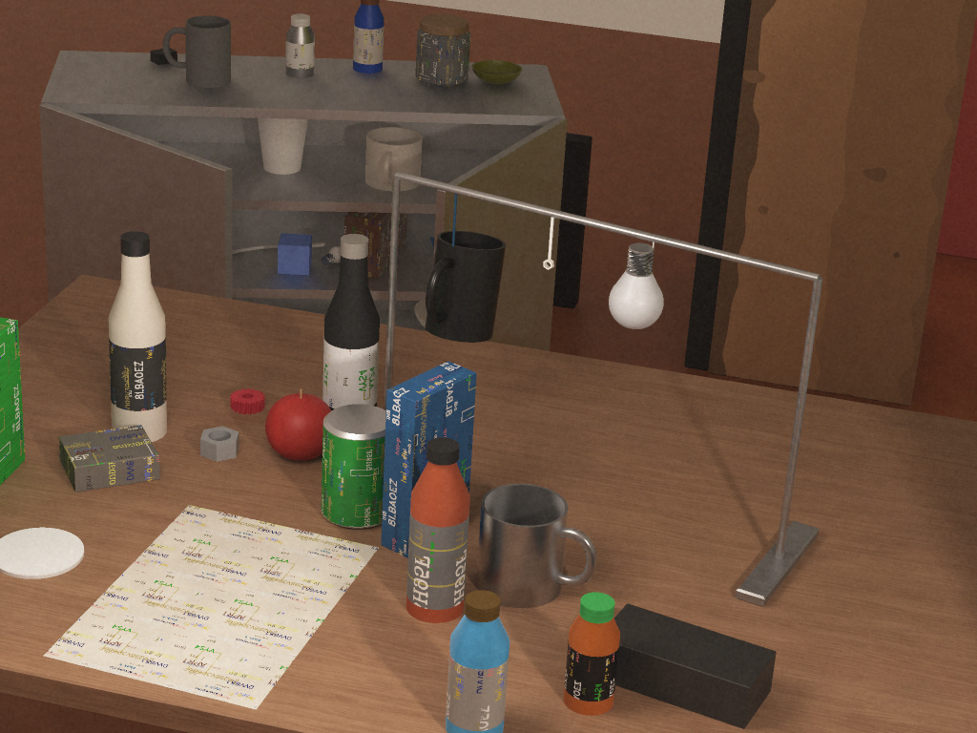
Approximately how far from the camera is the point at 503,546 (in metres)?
1.88

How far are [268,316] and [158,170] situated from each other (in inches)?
19.17

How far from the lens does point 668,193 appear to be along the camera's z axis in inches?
195.67

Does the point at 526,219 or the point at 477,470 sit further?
the point at 526,219

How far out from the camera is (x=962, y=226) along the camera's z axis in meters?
4.66

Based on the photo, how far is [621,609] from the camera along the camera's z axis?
191.1cm

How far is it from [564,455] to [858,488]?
0.32 metres

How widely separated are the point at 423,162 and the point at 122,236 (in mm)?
1247

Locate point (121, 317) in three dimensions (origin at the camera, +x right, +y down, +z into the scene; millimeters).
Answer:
(-389, -52, 2095)

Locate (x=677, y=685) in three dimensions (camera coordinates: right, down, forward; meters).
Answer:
(0.169, 0.284, 1.762)

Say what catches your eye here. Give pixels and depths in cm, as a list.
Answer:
- coaster [39, 553]: 193.5 cm
- bottle [592, 657]: 172.5 cm

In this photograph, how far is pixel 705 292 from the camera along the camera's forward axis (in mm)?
3980

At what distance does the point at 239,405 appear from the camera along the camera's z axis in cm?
222.6

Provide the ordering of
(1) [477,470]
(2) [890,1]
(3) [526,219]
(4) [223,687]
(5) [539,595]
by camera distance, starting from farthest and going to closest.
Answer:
(2) [890,1] > (3) [526,219] > (1) [477,470] > (5) [539,595] > (4) [223,687]

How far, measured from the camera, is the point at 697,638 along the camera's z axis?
5.876ft

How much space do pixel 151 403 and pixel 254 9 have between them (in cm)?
428.1

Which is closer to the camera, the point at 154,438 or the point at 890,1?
the point at 154,438

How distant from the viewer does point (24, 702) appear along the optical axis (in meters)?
2.91
